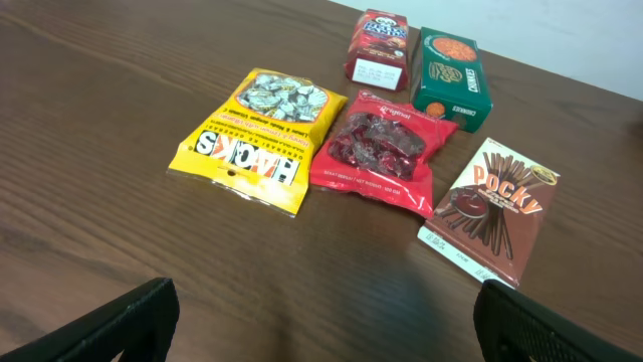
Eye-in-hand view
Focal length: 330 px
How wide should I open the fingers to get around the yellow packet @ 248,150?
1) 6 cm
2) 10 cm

2)

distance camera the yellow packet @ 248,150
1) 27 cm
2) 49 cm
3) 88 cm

1)

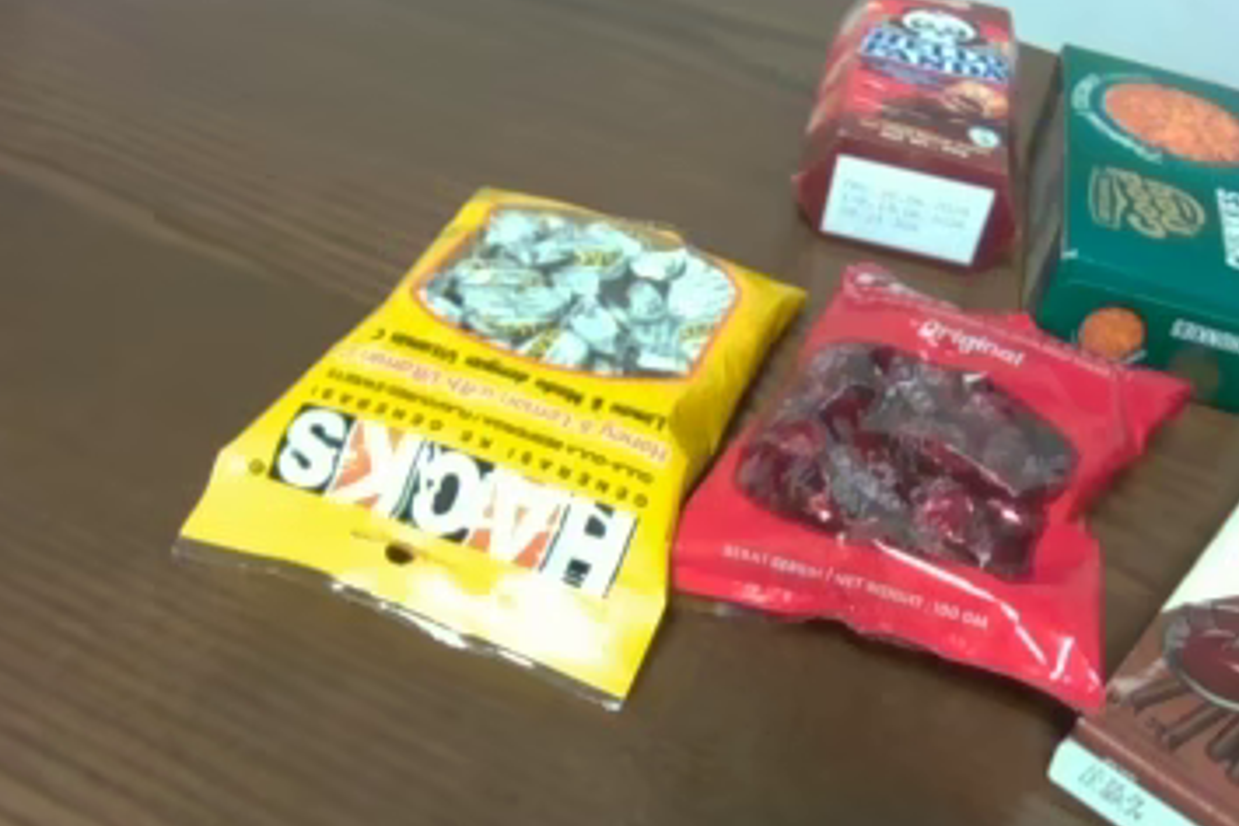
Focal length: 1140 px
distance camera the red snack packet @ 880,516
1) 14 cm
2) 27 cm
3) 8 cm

2)

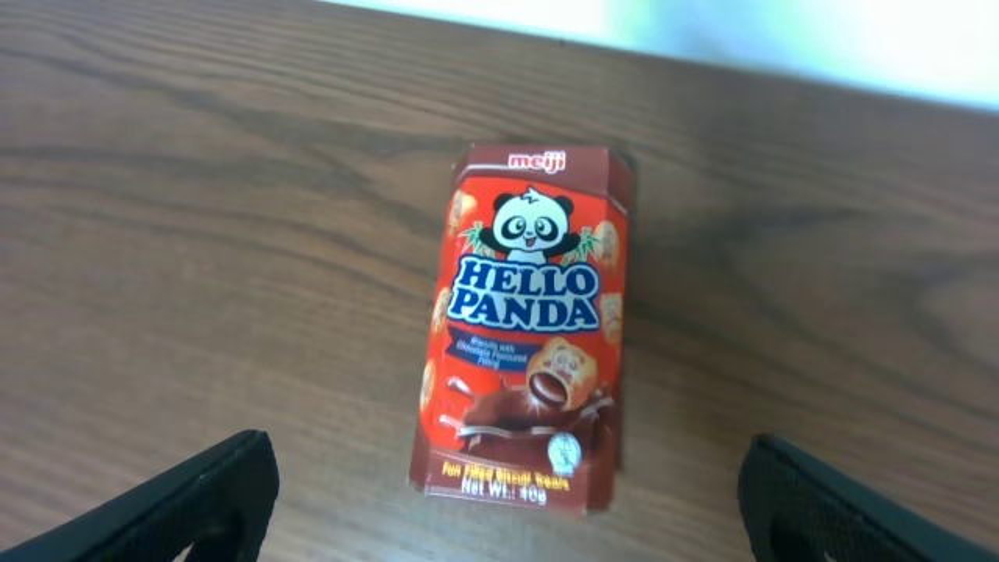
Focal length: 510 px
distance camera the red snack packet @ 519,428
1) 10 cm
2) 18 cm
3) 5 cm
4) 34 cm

2)

